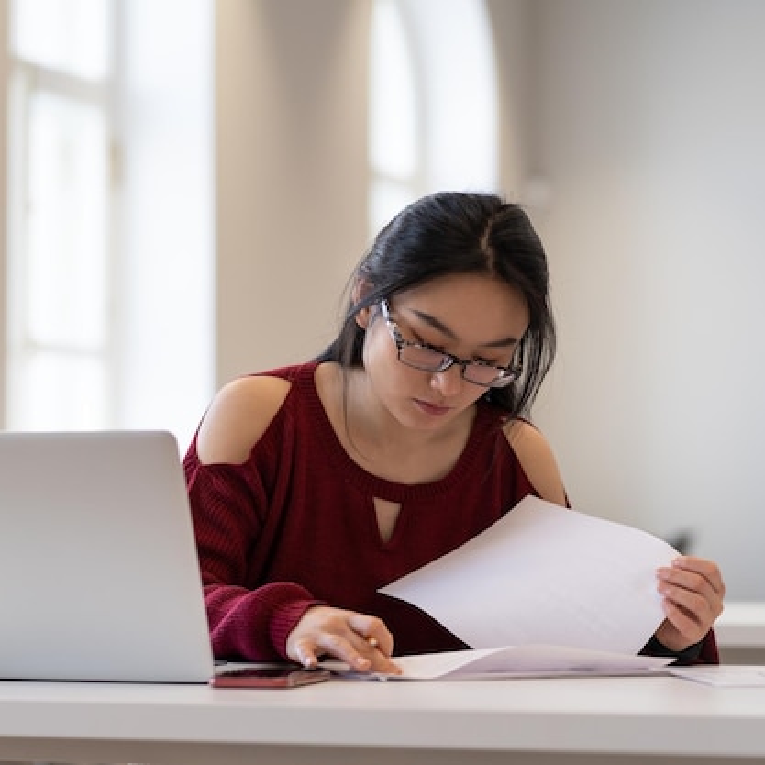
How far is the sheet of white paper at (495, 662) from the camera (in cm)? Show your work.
Edge pixels: (320, 666), (671, 659)
Physical span across the view ≈ 35.4 cm
Apparent span = √((671 − 320)² + (666 − 659)²) = 351 px
Focal length ≈ 2600 px
Depth = focal length × physical span / apparent span = 2600 × 35.4 / 351 = 262.2 cm
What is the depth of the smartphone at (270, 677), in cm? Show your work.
Edge pixels: (212, 678), (330, 677)
Physical span across the view ≈ 11.5 cm
Apparent span = √((330 − 212)² + (678 − 677)²) = 118 px
Depth = focal length × physical span / apparent span = 2600 × 11.5 / 118 = 253.4 cm
